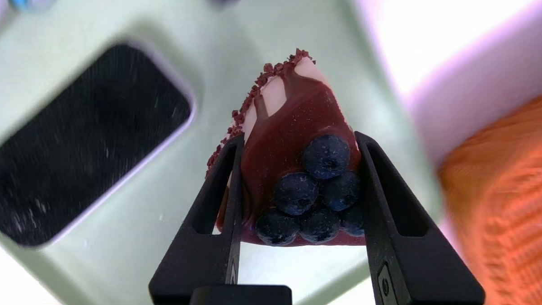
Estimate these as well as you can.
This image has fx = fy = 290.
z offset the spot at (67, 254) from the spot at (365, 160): 101mm
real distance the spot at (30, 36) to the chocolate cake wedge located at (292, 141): 178mm
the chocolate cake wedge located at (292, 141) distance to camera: 89mm
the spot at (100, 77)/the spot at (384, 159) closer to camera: the spot at (384, 159)
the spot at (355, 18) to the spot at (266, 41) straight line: 62mm
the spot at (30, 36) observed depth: 169mm
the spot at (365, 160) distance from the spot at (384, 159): 7mm
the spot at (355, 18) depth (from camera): 195mm
